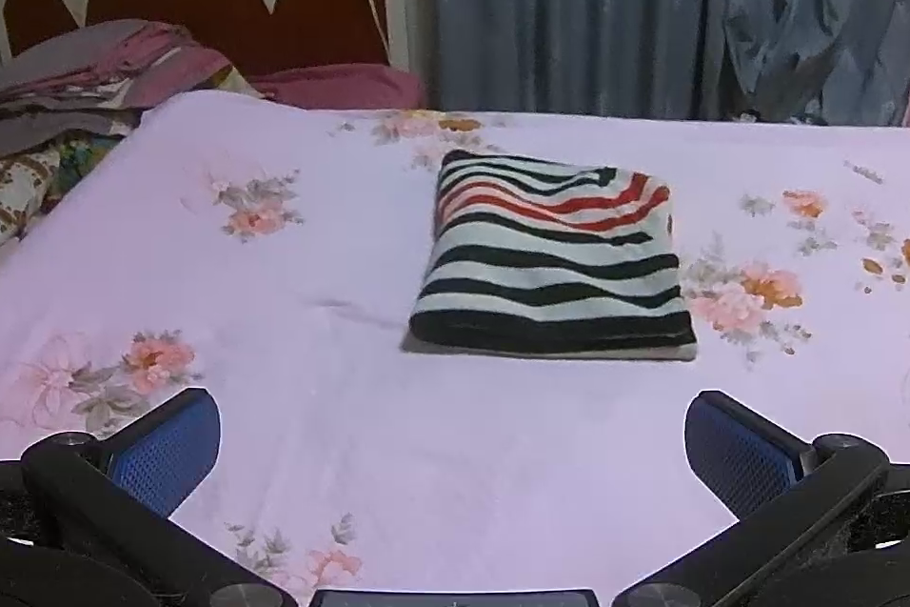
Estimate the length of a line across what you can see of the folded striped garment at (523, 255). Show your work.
Real span ≈ 20.5 cm
Edges: (431, 250), (680, 266)
Span in the image = √((680 − 431)² + (266 − 250)²) = 250 px
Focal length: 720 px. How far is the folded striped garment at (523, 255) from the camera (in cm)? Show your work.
Distance = focal length × real span ÷ span in the image = 720 × 20.5 ÷ 250 = 59.0 cm
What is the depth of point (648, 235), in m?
0.603
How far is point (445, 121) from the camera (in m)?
0.895
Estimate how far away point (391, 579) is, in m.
0.347
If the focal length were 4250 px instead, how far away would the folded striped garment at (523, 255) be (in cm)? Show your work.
Distance = focal length × real span ÷ span in the image = 4250 × 20.5 ÷ 250 = 348.5 cm
